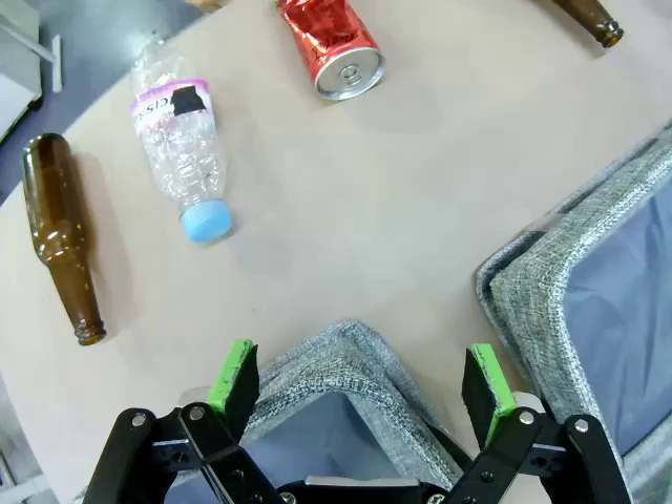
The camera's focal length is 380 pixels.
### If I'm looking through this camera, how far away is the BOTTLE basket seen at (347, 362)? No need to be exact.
That's 15 cm.

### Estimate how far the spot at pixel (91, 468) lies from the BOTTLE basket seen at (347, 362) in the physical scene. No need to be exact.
Roughly 31 cm in a straight line.

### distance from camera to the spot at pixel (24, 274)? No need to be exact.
Its depth is about 30 cm.

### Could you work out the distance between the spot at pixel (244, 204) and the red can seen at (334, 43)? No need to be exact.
~13 cm

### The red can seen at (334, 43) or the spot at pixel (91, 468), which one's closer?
The red can seen at (334, 43).

